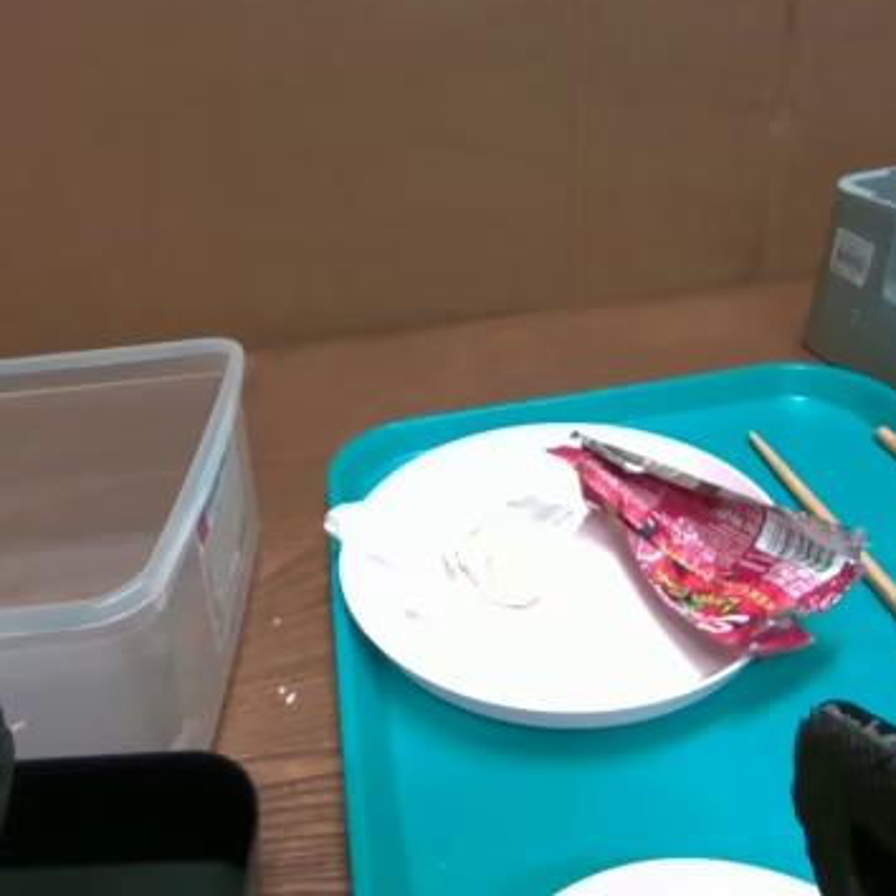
Operator: Would the hand remain short of the red snack wrapper following a 12 inches forward move along its axis?
Robot: no
Operator: hmm, the red snack wrapper... left of my hand or right?
Robot: right
